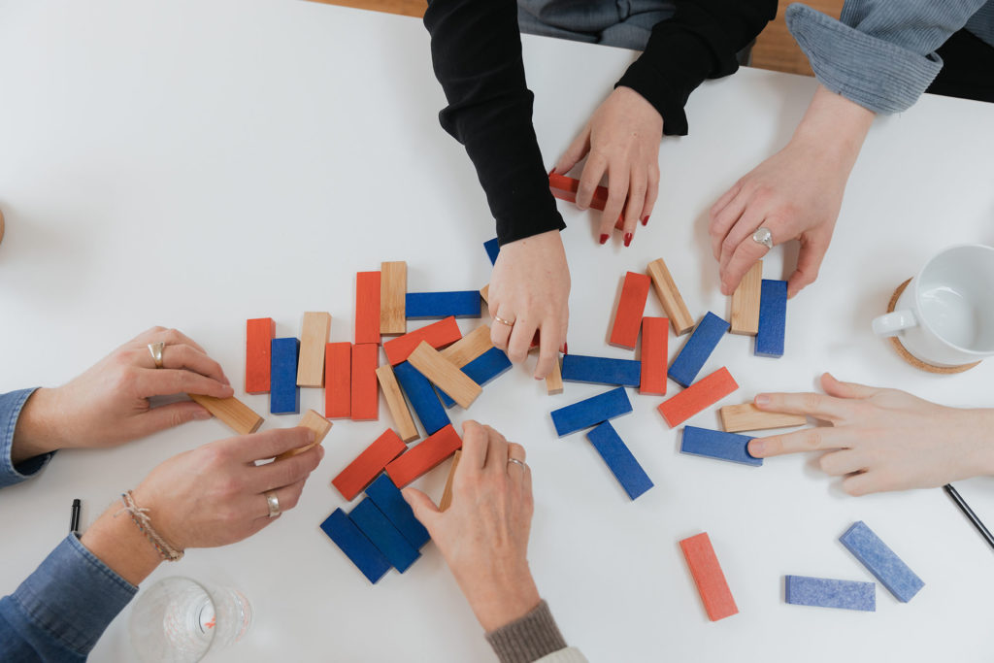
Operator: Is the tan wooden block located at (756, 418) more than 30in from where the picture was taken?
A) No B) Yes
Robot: A
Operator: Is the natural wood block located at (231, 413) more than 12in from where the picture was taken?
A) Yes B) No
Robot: A
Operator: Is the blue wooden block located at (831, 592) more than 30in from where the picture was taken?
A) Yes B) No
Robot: B
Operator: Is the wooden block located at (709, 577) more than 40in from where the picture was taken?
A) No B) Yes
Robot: A
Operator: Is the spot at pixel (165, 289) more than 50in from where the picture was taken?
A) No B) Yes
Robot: A
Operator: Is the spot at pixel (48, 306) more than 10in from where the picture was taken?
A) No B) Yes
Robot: B
